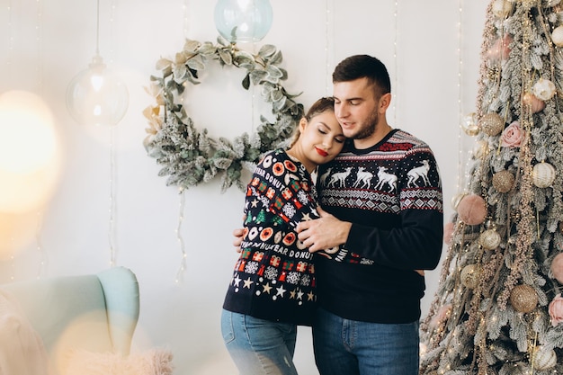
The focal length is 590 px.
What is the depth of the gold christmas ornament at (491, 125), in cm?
219.3
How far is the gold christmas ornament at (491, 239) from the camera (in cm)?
215.0
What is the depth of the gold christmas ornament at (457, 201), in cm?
225.4
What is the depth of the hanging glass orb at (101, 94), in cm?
241.4
